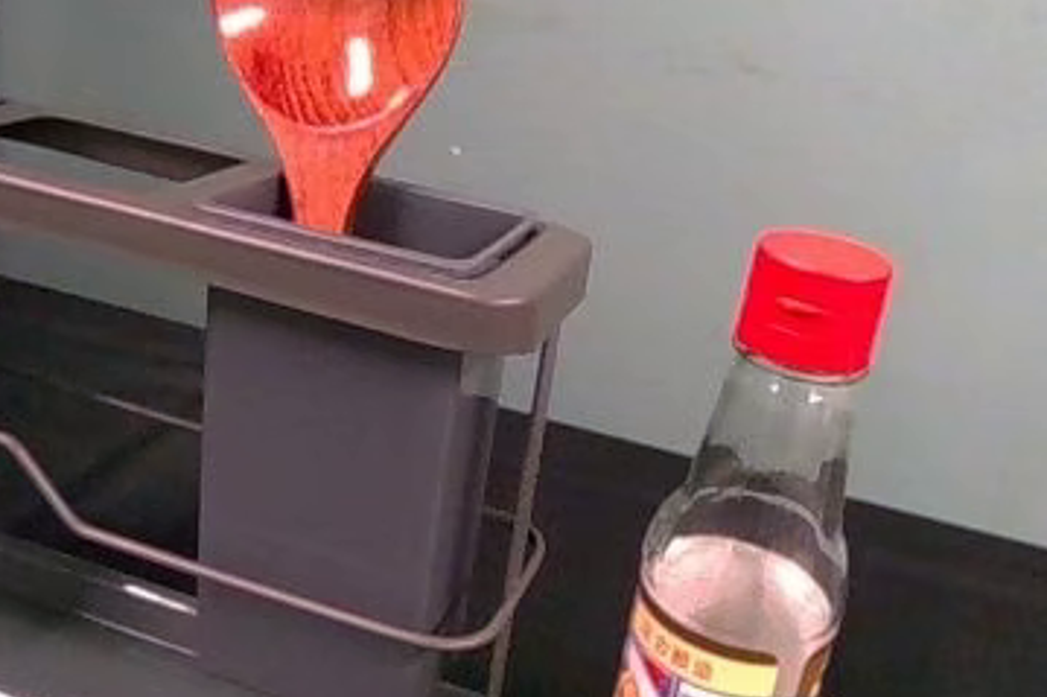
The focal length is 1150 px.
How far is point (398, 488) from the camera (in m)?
0.244
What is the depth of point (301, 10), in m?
0.265
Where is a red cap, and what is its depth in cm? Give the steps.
Pixel: (818, 287)
Opposite edges: (748, 287), (879, 319)
Span in the image = √((879 − 748)² + (319 − 287)²) = 135 px
Real span ≈ 2.6 cm
Distance from the camera = focal length × real span / span in the image = 1150 × 2.6 / 135 = 22.1 cm
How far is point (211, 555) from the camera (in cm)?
27.1
